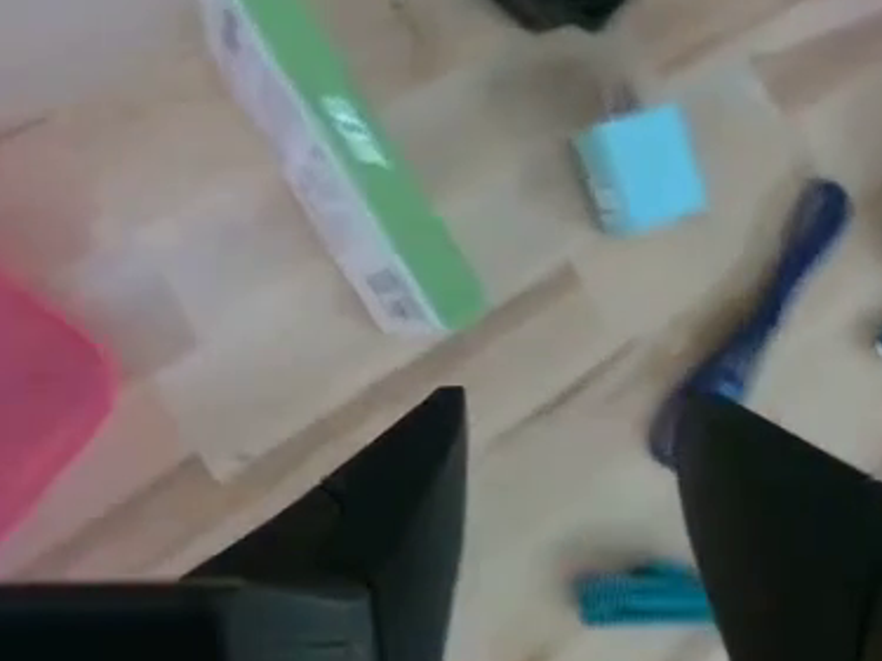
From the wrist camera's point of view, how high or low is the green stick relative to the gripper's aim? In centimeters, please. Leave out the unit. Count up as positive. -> 2.0
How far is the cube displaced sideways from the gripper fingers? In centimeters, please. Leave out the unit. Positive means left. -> -3.6
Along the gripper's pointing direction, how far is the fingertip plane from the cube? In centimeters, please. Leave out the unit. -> 19.3
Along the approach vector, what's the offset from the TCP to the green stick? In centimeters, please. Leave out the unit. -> 9.6
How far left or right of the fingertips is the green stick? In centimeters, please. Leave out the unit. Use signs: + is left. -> 5.3
